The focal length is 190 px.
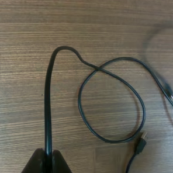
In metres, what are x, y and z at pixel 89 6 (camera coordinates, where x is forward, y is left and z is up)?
(0.304, -0.003, 0.125)

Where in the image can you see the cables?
[47, 103]

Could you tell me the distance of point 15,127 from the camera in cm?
23.5

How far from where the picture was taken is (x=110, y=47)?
0.305m

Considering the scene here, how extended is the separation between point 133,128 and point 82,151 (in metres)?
0.085

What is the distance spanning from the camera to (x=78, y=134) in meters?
0.264

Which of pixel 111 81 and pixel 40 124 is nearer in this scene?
pixel 40 124

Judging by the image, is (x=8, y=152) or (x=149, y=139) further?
(x=149, y=139)

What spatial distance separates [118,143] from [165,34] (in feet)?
0.642

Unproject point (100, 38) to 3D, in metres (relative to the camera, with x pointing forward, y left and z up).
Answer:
(0.301, -0.019, 0.073)

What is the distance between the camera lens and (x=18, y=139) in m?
0.234

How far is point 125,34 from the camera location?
1.043 feet

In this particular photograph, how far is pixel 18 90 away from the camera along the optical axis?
244 millimetres

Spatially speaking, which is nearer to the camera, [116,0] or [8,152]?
[8,152]

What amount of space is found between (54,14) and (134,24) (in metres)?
0.131

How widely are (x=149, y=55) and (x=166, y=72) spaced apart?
39 mm

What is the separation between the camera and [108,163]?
0.893ft

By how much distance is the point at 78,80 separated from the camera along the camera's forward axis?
0.277m
